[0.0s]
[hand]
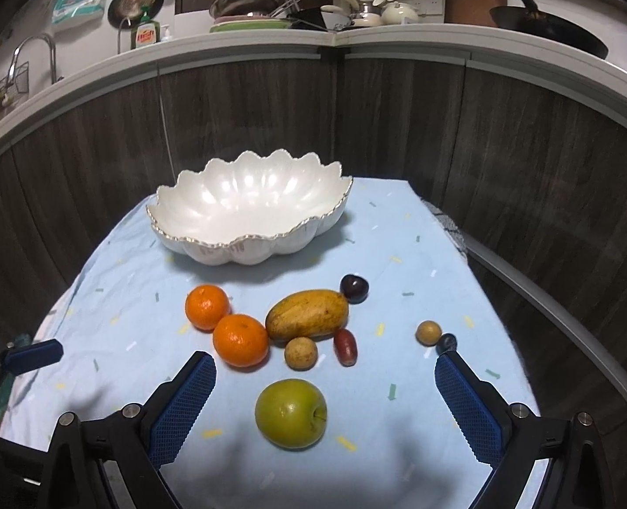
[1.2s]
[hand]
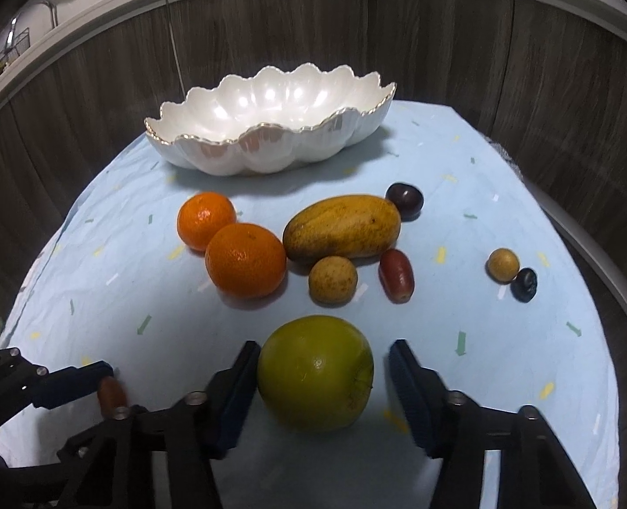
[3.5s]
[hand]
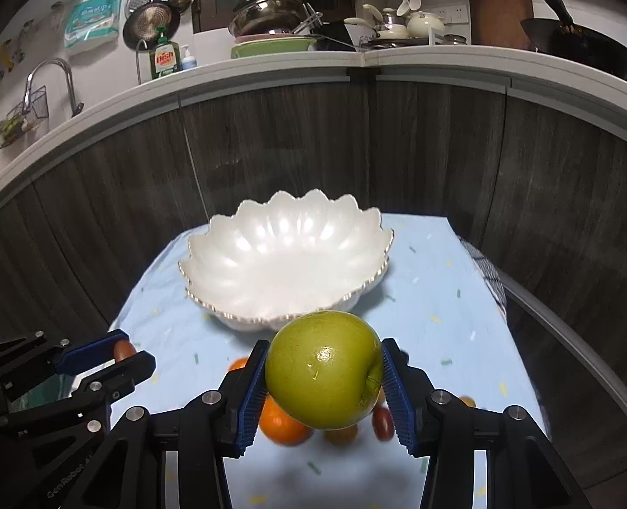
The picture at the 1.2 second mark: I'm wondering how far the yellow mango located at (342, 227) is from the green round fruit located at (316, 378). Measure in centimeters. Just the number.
8.9
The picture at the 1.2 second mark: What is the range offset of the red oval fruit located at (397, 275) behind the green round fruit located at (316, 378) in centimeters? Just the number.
6.4
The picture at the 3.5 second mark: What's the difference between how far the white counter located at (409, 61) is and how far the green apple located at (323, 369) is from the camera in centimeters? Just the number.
32.7
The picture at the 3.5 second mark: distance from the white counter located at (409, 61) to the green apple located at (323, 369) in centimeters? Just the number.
56.4
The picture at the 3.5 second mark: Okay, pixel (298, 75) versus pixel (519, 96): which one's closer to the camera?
pixel (519, 96)
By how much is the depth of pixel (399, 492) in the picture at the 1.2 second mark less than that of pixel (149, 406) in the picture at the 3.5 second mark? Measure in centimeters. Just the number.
14.7
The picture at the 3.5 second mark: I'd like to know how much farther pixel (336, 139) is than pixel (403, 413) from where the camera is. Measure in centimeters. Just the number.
56.8
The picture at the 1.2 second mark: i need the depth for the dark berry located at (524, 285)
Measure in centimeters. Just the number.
13.2
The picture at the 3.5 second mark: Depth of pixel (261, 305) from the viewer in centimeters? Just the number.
33.9
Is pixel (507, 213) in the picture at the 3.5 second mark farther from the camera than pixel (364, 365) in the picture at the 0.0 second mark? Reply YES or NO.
YES
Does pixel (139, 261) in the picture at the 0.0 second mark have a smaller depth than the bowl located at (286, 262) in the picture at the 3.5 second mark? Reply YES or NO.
YES
